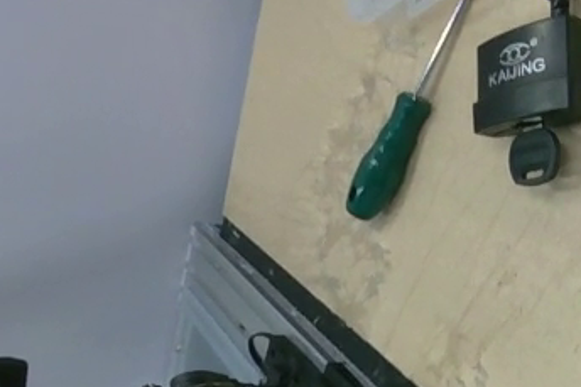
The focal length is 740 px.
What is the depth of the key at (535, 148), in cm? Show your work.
Physical size: about 2.9 cm
Endpoints: (535, 127), (535, 185)
Apparent size = 185 - 127 = 58 px
Depth = focal length * physical size / apparent size = 740 * 2.9 / 58 = 37.0 cm
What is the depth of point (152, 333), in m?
0.803
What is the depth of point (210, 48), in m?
0.692
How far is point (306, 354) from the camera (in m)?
0.571
